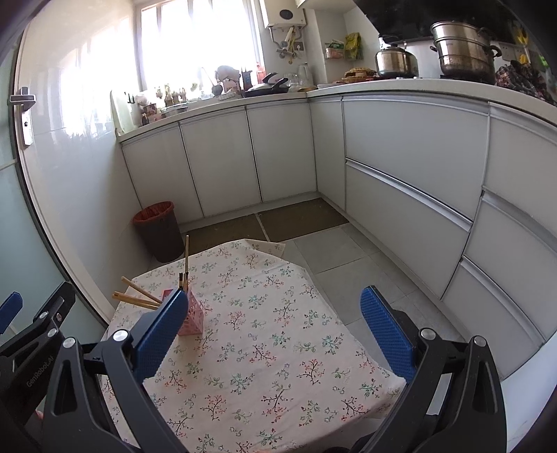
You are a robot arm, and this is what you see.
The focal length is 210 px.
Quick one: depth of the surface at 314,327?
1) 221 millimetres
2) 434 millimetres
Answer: 2
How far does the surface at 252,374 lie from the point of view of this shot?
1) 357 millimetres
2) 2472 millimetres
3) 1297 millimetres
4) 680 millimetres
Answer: 1
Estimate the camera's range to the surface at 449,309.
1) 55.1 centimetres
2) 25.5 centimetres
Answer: 1
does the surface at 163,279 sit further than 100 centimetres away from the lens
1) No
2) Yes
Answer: 1
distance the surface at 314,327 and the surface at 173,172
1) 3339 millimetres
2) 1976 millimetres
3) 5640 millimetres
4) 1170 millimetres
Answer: 4
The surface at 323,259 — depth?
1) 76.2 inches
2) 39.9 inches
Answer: 2
